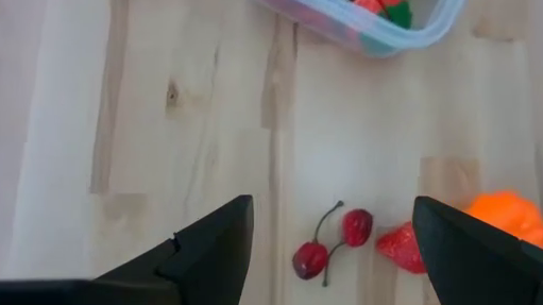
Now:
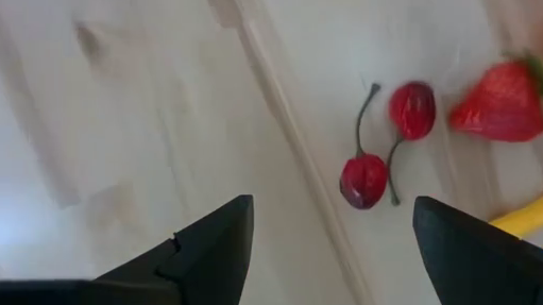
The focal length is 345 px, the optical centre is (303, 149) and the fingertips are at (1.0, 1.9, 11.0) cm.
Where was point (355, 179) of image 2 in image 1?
[305, 256]
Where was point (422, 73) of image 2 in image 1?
[370, 208]
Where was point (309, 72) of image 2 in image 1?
[303, 177]
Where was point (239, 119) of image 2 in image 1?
[246, 186]
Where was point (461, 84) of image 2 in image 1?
[391, 224]
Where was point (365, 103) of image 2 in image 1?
[330, 210]
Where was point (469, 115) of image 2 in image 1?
[389, 244]
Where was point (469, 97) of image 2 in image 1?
[392, 232]
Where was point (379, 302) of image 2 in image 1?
out of view
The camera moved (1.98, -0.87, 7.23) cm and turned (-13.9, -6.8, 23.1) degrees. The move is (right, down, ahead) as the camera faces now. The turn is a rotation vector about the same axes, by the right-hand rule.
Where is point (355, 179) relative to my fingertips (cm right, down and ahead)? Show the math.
In image 1: (305, 256)
Lens distortion: small
Corrected for the turn = (305, 256) rotated by (13.9, 6.8, -23.1) degrees = (369, 155)
Shift in y = 155 - 179 = -24 px
Pixels from centre = 155 - 149 = 6 px
Depth = (focal length · move down - pixels from centre · move ahead) / shift = (345 · (-0.87) - 6 · 7.23) / (-24) = (-300.15 - 43.38) / (-24) = -343.53 / (-24) = 14.3 cm
Right of the camera = (x - centre x) · depth / focal length = (355 - 303) · 14.3 / 345 = 2.2 cm
Down from the camera = (y - centre y) · depth / focal length = (179 - 149) · 14.3 / 345 = 1.2 cm
Offset = (right, down, depth) - fingertips = (2.2, 1.2, 14.3) - (1.0, 1.9, 11.0) = (1.2, -0.7, 3.3) cm
Would closing now pinch that exact spot? no
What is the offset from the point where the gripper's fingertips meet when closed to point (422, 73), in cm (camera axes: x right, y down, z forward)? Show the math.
In image 1: (370, 208)
Lens distortion: small, but the shift is too small to rely on once the turn is undone
Depth by eye ≈ 15.2 cm
Right of the camera = (x - centre x) · depth / focal length = (422 - 303) · 15.2 / 345 = 5.2 cm
Down from the camera = (y - centre y) · depth / focal length = (73 - 149) · 15.2 / 345 = -3.3 cm
Offset = (right, down, depth) - fingertips = (5.2, -3.3, 15.2) - (1.0, 1.9, 11.0) = (4.2, -5.2, 4.2) cm
Would closing now pinch that exact spot? no
